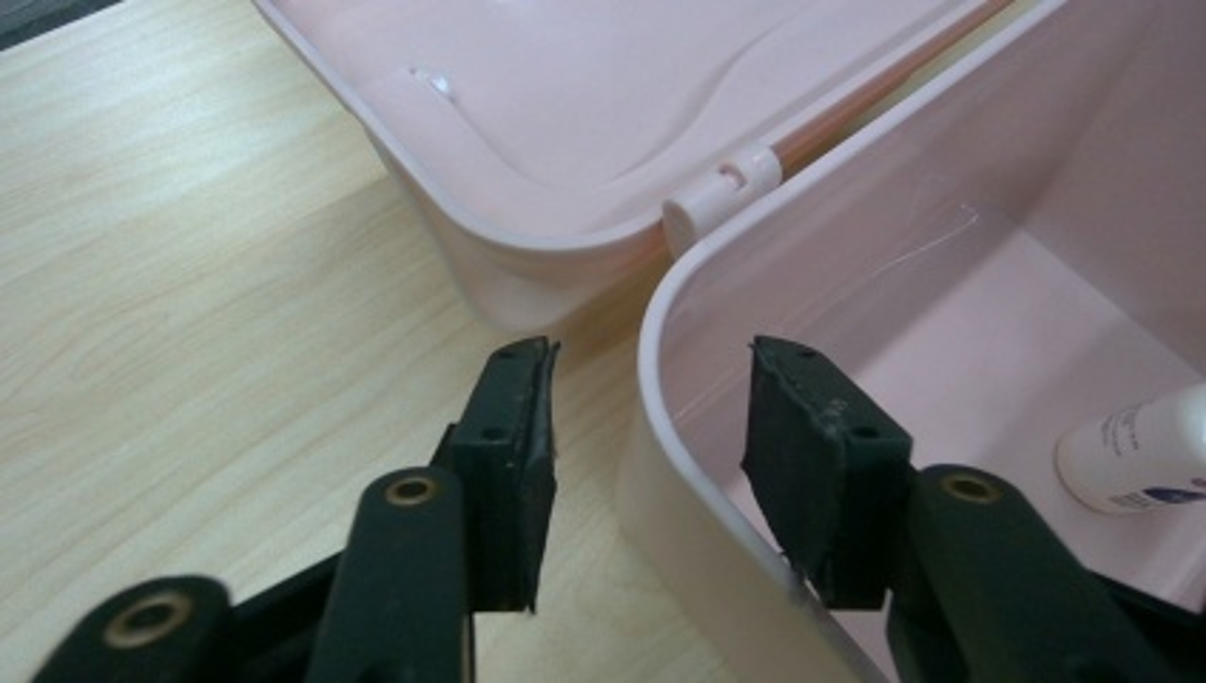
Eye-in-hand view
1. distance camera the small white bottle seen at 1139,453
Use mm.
About 184 millimetres.
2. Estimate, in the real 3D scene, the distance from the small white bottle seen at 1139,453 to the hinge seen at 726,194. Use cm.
About 17.4 centimetres.
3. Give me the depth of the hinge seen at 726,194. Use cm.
About 9.9 centimetres.
